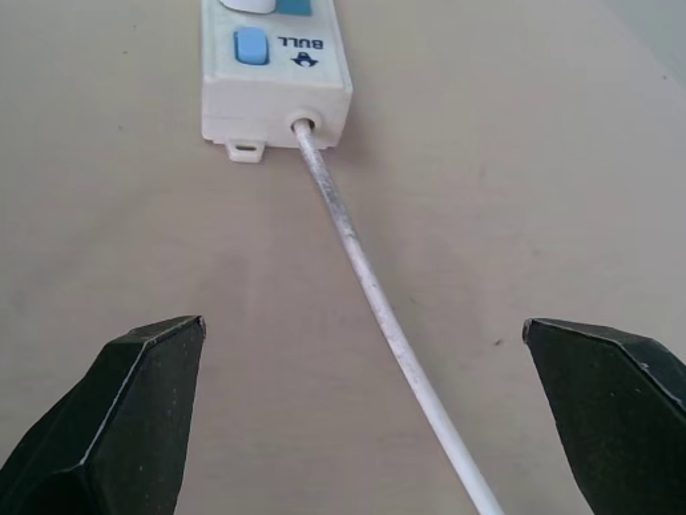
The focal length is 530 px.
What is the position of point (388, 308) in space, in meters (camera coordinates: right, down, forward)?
(0.016, 0.017, 0.179)

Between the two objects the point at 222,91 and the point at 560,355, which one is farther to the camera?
the point at 222,91

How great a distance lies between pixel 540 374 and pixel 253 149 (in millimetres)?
149

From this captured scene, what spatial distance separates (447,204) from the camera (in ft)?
0.790

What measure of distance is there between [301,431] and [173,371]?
0.289ft

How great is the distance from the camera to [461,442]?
0.161 m

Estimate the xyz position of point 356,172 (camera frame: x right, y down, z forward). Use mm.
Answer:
(6, -37, 234)

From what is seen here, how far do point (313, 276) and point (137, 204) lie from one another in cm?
7.3

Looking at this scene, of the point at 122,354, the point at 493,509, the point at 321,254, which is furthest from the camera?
the point at 321,254

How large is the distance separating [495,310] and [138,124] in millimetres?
168

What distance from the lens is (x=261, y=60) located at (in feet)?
0.633

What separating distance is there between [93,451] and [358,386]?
0.130 metres

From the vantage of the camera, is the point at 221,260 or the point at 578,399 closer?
the point at 578,399

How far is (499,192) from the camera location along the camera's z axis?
0.838 feet

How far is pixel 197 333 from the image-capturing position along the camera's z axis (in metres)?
0.105

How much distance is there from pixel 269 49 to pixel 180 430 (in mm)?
157

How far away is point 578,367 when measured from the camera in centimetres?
8.6

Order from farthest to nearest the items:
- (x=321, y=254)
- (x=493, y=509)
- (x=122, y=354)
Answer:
(x=321, y=254), (x=493, y=509), (x=122, y=354)

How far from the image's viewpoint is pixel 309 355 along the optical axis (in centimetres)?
18.2

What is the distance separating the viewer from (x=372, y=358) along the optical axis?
0.190 metres

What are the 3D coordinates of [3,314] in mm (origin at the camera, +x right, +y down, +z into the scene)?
(-106, 18, 157)

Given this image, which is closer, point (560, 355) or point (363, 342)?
point (560, 355)

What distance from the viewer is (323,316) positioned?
195mm
